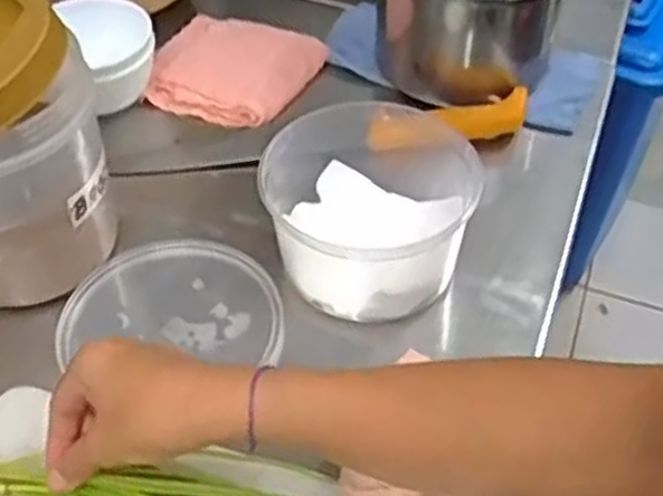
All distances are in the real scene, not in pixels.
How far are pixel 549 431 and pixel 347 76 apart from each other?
488 millimetres

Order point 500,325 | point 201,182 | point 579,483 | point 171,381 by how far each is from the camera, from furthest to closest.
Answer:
point 201,182 → point 500,325 → point 171,381 → point 579,483

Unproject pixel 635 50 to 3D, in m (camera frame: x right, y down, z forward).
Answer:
(0.490, -0.319, 1.397)

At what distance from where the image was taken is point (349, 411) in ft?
1.35

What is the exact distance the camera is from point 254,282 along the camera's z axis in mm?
631

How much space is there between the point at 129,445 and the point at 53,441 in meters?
0.07

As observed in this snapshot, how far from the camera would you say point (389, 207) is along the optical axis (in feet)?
2.17

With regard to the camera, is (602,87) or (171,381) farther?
(602,87)

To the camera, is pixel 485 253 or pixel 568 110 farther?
pixel 568 110

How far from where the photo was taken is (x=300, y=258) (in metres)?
0.61

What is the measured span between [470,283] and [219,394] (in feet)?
0.84

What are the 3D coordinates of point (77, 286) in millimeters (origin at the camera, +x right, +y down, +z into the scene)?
(-178, 27, 624)

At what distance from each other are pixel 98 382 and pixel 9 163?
0.15m

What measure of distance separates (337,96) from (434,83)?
89 mm

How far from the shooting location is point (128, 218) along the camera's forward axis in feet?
2.26

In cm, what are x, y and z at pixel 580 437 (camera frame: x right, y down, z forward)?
(10.8, 8.1, 37.9)

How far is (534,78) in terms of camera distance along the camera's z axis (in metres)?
0.78

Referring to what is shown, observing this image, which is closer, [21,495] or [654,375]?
[654,375]

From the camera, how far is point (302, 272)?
23.84 inches

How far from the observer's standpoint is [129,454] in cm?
45.5

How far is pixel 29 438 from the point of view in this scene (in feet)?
1.75

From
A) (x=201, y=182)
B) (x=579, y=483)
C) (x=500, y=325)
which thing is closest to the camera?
(x=579, y=483)

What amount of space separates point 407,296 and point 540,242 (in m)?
0.13
